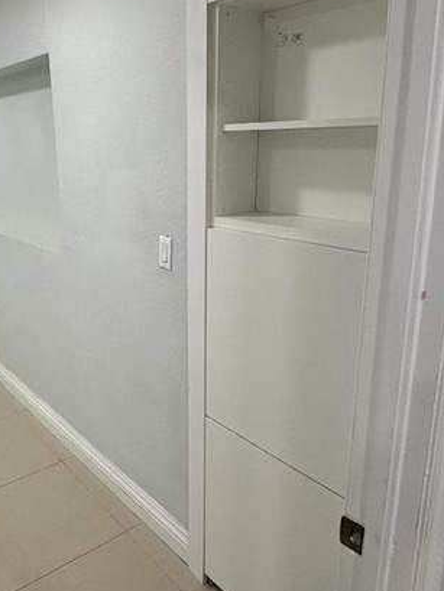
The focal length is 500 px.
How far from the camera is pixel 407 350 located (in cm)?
76

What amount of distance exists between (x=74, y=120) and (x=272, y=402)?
1.36 meters

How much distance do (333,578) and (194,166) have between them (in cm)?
120

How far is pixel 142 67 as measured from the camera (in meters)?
1.59

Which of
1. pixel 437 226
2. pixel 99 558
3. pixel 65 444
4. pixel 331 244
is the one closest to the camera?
pixel 437 226

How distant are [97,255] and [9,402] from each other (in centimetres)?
154

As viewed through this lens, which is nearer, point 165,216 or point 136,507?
point 165,216

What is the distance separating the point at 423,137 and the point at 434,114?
30 mm

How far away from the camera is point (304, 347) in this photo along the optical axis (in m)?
1.34

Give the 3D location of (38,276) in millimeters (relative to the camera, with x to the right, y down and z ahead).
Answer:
(-1006, -108, 2560)

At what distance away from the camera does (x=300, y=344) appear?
1.35 metres

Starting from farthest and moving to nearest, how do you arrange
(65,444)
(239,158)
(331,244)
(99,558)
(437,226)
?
(65,444) > (99,558) > (239,158) > (331,244) > (437,226)

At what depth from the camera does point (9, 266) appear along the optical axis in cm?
283

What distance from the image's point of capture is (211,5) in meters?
1.29

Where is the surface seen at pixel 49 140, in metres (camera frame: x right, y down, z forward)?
(-1.01, -0.91, 2.71)

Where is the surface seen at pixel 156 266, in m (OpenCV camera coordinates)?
(-0.25, -0.11, 1.76)

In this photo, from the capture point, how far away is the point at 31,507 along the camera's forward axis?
85.2 inches

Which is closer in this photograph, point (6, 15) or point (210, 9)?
point (210, 9)

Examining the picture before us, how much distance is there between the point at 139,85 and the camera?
162 cm

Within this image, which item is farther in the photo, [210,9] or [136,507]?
[136,507]

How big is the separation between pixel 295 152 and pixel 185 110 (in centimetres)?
35

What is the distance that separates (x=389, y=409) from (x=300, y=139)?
2.88ft

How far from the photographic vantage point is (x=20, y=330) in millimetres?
2881
